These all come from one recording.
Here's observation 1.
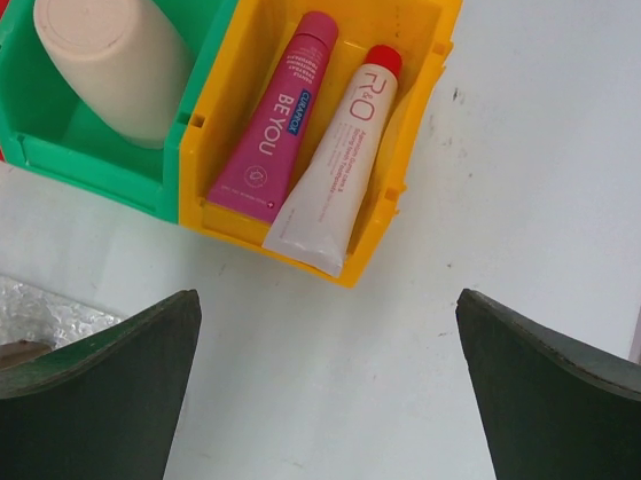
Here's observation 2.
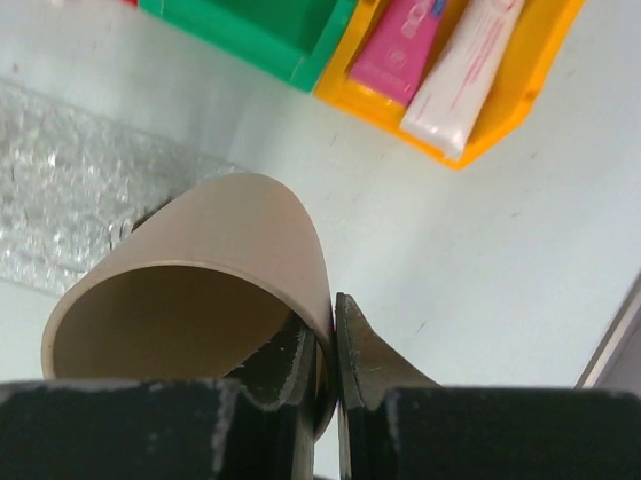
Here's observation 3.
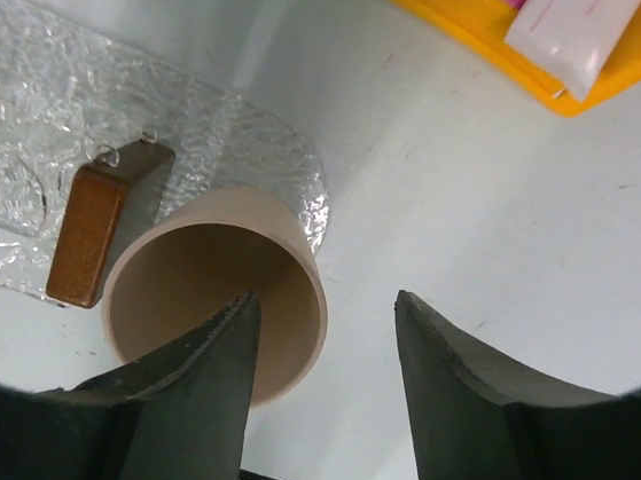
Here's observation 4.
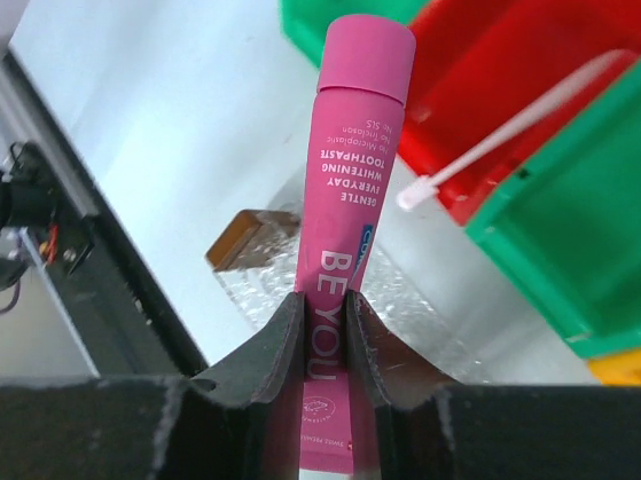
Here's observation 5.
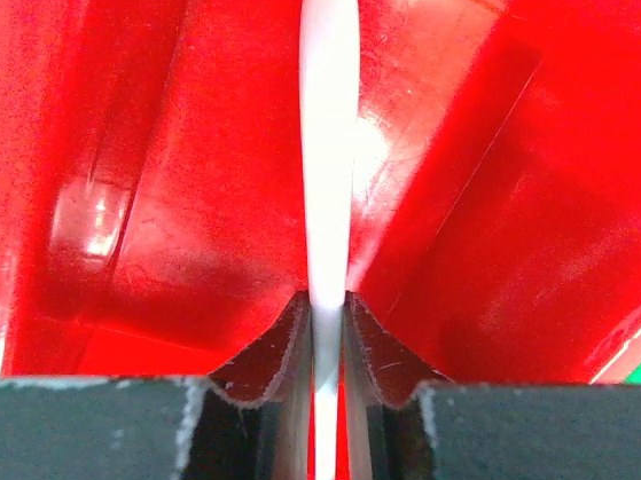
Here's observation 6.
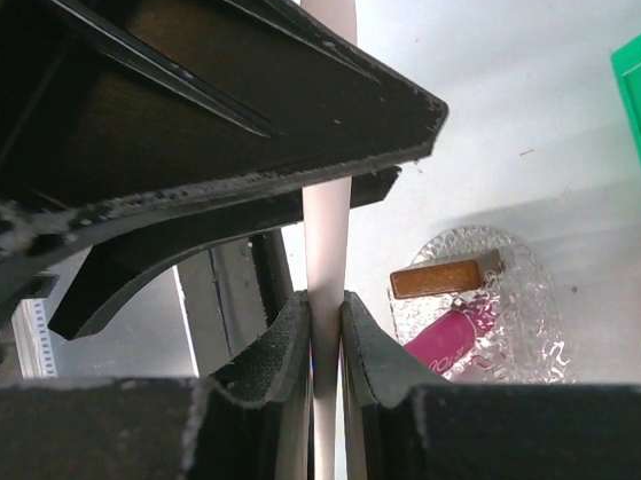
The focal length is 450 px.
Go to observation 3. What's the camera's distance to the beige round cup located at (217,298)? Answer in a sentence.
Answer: The z-distance from the camera to the beige round cup located at (217,298) is 0.228 m.
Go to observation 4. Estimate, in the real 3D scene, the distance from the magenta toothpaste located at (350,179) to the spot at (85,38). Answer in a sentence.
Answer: The Euclidean distance from the magenta toothpaste located at (350,179) to the spot at (85,38) measures 0.607 m.
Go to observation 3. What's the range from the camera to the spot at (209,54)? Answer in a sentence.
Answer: The spot at (209,54) is at a depth of 0.229 m.
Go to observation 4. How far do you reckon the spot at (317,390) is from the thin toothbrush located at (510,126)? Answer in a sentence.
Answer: The thin toothbrush located at (510,126) lies at a distance from the spot at (317,390) of about 0.251 m.
